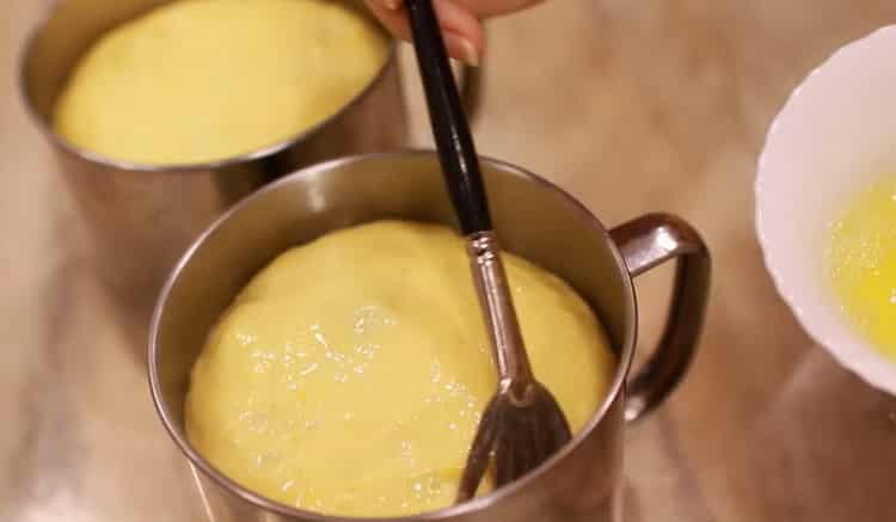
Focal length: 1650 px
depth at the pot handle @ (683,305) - 366 millimeters
